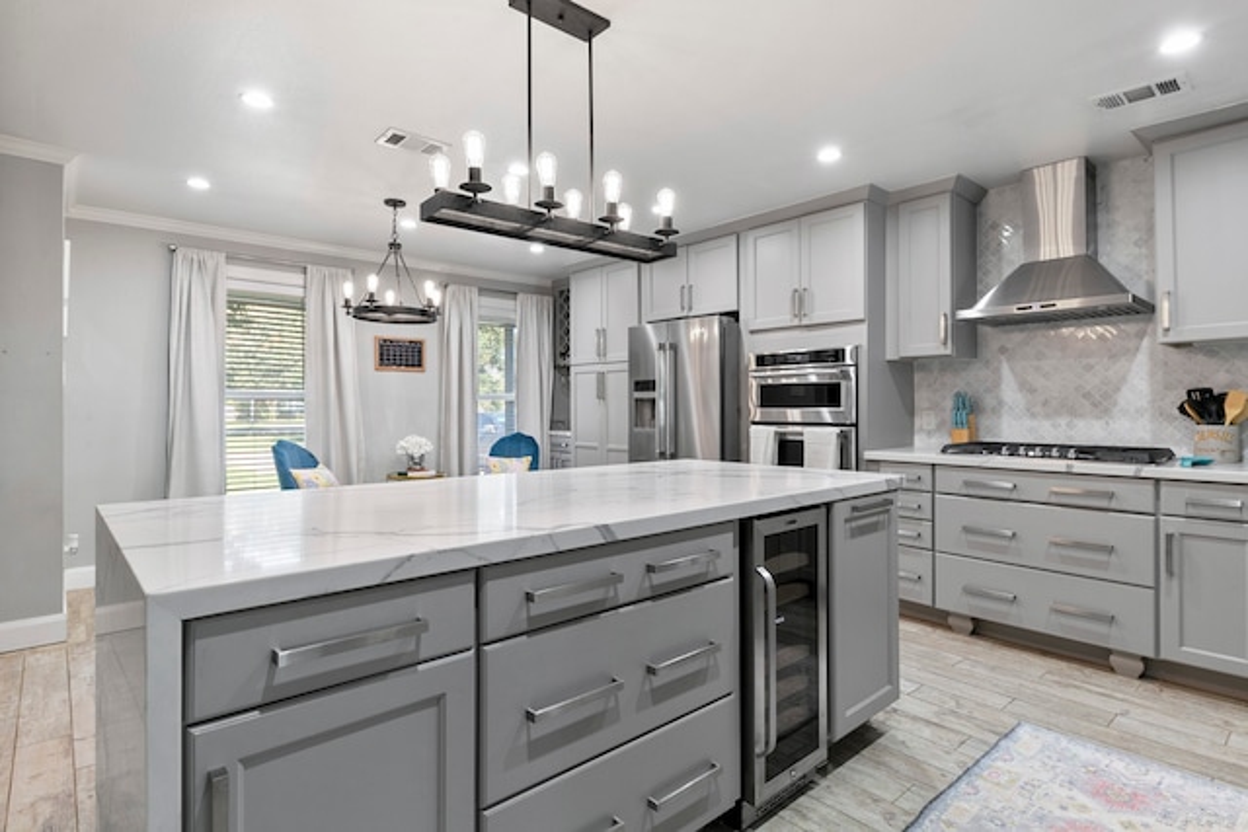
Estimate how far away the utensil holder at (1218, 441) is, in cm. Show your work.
Opposite edges: (1192, 444), (1243, 444)
Real span ≈ 23.8 cm
Span in pixels = 1243 − 1192 = 51 px
Focal length ≈ 660 px
Depth = focal length × real span ÷ span in pixels = 660 × 23.8 ÷ 51 = 308.0 cm
